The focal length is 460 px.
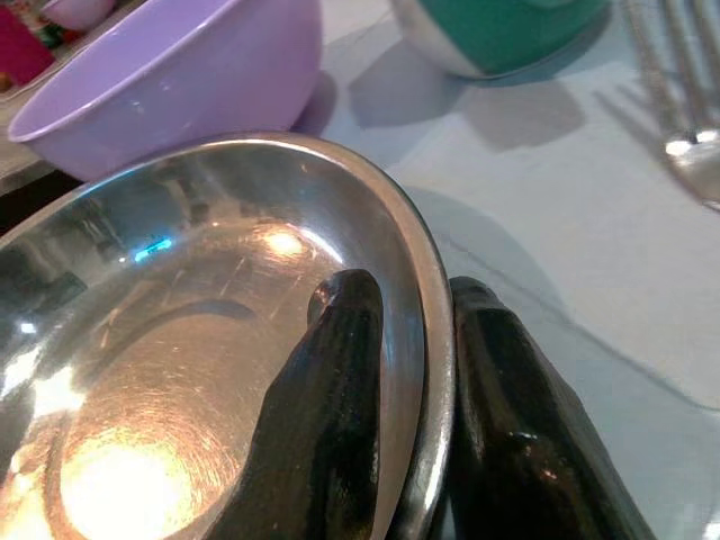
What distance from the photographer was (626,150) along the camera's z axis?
0.424 feet

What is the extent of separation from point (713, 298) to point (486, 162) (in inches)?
3.04

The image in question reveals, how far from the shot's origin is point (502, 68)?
0.556 ft

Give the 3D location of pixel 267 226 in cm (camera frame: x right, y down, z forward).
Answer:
(-3.3, -1.4, 15.8)

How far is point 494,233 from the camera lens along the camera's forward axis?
13.4cm

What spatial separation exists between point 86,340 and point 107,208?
52 mm

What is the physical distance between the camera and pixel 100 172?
176 mm

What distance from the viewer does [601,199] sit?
0.124 metres

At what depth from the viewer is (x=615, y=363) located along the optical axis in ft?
0.326

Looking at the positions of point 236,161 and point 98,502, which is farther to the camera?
point 236,161

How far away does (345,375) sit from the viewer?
65mm

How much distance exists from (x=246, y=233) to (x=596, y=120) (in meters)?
0.121

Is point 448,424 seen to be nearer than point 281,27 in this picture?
Yes

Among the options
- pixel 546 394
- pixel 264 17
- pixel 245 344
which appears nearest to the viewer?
pixel 546 394

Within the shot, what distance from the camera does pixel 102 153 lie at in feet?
0.554

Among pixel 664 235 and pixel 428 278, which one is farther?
pixel 664 235

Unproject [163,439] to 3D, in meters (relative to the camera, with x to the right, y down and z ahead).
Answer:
(-0.056, 0.049, 0.128)

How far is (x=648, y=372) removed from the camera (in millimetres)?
95

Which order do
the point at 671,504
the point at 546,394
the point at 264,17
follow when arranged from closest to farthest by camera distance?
the point at 546,394
the point at 671,504
the point at 264,17

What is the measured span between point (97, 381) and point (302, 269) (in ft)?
0.271

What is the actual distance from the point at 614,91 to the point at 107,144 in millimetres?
175

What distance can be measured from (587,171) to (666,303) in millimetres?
47

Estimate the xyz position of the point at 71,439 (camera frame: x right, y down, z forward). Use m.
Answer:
(-0.092, 0.055, 0.143)
